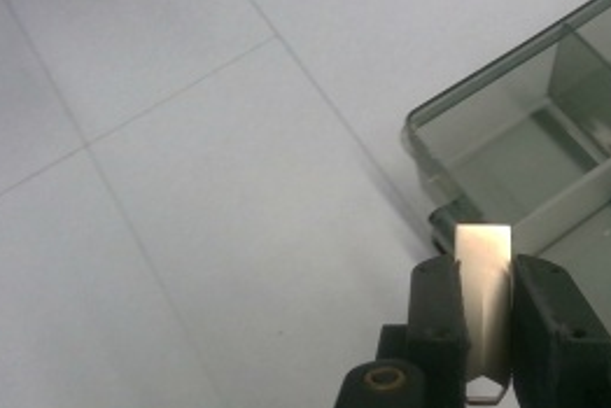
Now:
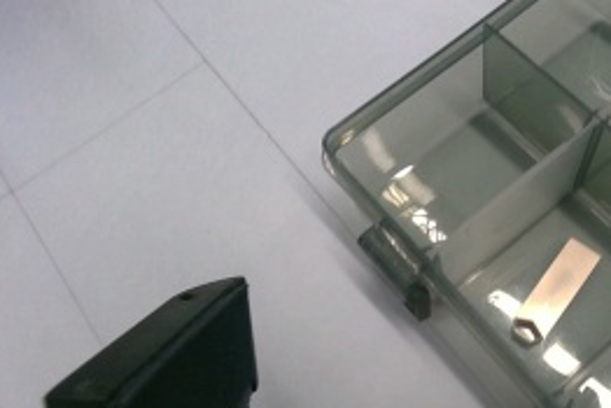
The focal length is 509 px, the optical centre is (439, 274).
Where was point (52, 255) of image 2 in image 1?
[124, 209]
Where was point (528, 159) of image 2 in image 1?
[585, 155]
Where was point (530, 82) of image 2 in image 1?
[601, 83]
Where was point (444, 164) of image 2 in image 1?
[505, 153]
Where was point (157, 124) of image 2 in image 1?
[229, 92]
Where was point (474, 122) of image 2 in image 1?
[535, 116]
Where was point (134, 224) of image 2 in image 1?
[203, 186]
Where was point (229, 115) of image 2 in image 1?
[299, 89]
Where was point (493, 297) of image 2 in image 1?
hidden
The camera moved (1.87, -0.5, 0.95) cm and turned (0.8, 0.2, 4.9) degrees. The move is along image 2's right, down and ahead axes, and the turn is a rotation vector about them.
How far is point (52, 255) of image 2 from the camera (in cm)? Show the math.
Match in image 1: (124, 209)
Lens distortion: small
Without the rotation = (124, 209) rotated by (-0.8, -0.2, -4.9) degrees = (118, 243)
Shift in x = 118 − 52 = 66 px
Pixels from centre = 118 − 439 = -321 px
Depth = (focal length × move right − pixels from centre × move ahead) ÷ shift = (509 × 1.87 − (-321) × 0.95) ÷ 66 = (951.83 − (-304.95)) ÷ 66 = 1256.78 ÷ 66 = 19.0 cm
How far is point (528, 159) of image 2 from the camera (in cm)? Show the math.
Match in image 1: (585, 155)
Lens distortion: small
Without the rotation = (585, 155) rotated by (-0.8, -0.2, -4.9) degrees = (572, 151)
Shift in x = 572 − 528 = 44 px
Pixels from centre = 572 − 439 = 133 px
Depth = (focal length × move right − pixels from centre × move ahead) ÷ shift = (509 × 1.87 − 133 × 0.95) ÷ 44 = (951.83 − 126.35) ÷ 44 = 825.48 ÷ 44 = 18.8 cm
